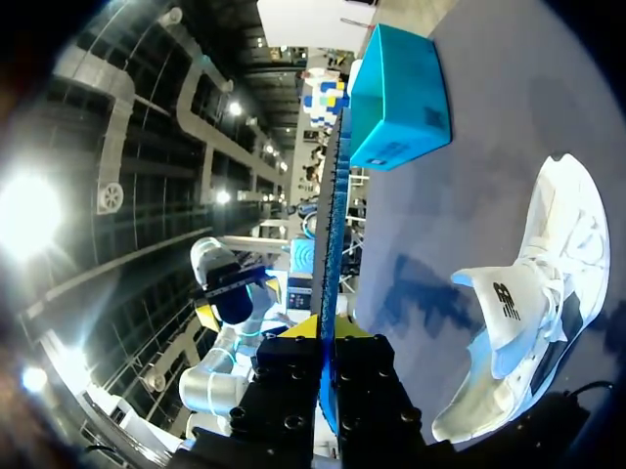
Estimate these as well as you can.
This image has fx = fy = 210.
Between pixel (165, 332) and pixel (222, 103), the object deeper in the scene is pixel (222, 103).
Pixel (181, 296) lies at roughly 4.8 m from the camera.
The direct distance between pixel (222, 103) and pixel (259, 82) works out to 1.7 m.
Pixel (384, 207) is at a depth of 0.7 m.
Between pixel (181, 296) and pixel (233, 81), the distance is 7.4 m.
